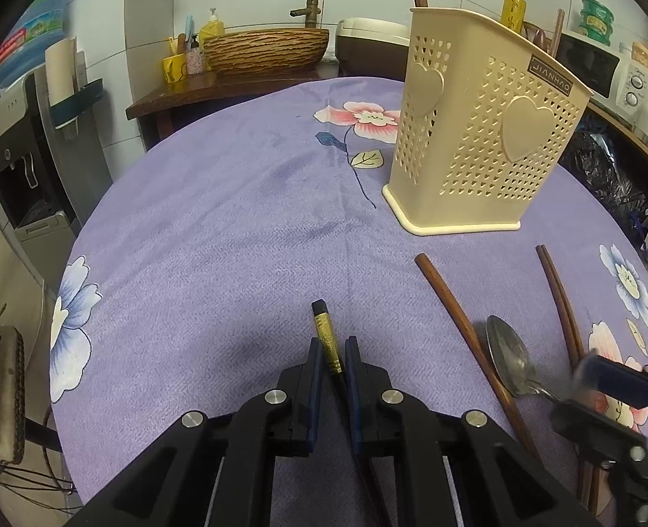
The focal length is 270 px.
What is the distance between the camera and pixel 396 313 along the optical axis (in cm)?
14.3

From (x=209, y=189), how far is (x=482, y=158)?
207 millimetres

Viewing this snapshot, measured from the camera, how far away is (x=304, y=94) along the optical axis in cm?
38.8

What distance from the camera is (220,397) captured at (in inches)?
4.24

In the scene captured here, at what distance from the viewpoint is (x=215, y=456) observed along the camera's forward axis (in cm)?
6.3

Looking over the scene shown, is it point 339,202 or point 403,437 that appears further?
point 339,202

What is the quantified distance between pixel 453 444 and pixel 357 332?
0.263ft

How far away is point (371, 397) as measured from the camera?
0.08 meters

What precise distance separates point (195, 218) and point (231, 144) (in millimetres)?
127

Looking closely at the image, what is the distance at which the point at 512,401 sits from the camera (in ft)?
0.34

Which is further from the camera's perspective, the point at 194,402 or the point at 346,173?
the point at 346,173

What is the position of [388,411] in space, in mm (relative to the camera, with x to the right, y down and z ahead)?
(19, 45, 72)

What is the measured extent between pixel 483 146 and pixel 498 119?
2.1cm

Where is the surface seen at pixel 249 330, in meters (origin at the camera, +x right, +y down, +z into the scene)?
(-0.038, 0.033, 0.131)

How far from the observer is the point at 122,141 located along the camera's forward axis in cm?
61.9

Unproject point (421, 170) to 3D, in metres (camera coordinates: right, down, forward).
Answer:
(0.061, -0.060, 0.158)

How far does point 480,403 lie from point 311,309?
10.4 cm

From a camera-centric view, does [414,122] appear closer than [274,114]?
Yes

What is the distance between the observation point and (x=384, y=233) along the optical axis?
185 mm

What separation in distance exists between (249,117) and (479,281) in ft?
1.10

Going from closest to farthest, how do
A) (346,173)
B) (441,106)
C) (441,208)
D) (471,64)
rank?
(471,64)
(441,106)
(441,208)
(346,173)

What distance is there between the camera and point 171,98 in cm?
53.3

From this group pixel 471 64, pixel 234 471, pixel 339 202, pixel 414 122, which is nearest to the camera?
pixel 234 471
